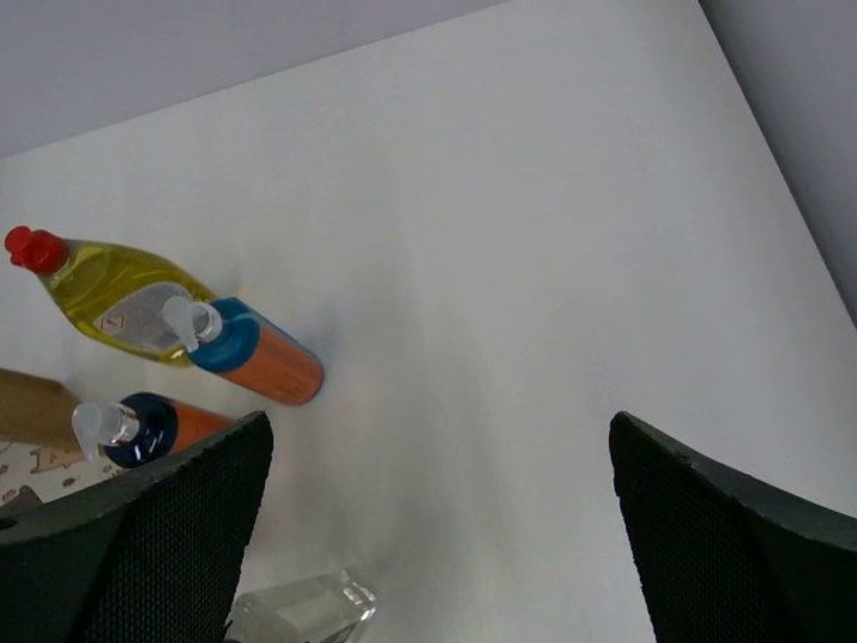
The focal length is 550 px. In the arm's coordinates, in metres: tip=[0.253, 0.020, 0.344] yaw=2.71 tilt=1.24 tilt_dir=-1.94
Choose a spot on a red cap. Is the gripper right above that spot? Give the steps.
Red cap: pixel (35, 250)
Where the gripper would land: (515, 505)
Error right in the picture ≈ -0.307 m
Error up in the picture ≈ 0.158 m
Picture right, in the arm's axes = (cos(yaw), sin(yaw)) = (cos(2.71), sin(2.71)) = (-0.908, 0.418)
Picture up, in the arm's axes = (-sin(yaw), cos(yaw)) = (-0.418, -0.908)
Move = error right · picture right + error up · picture up = -0.307 · (-0.908, 0.418) + 0.158 · (-0.418, -0.908) = (0.213, -0.272) m
Target = tip + move = (0.253, 0.020) + (0.213, -0.272) = (0.466, -0.252) m
Distance to move = √(0.213² + (-0.272)²) = 0.345 m
Lined up (within 0.02 m)? 0.345 ≥ 0.02, so no
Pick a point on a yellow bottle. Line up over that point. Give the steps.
Yellow bottle: pixel (110, 289)
Where the gripper would land: (515, 505)
Error right in the picture ≈ -0.298 m
Error up in the picture ≈ 0.155 m
Picture right, in the arm's axes = (cos(yaw), sin(yaw)) = (cos(2.71), sin(2.71)) = (-0.908, 0.418)
Picture up, in the arm's axes = (-sin(yaw), cos(yaw)) = (-0.418, -0.908)
Move = error right · picture right + error up · picture up = -0.298 · (-0.908, 0.418) + 0.155 · (-0.418, -0.908) = (0.206, -0.265) m
Target = tip + move = (0.253, 0.020) + (0.206, -0.265) = (0.459, -0.245) m
Distance to move = √(0.206² + (-0.265)²) = 0.336 m
Lined up before the move (within 0.02 m)? 0.336 ≥ 0.02, so no
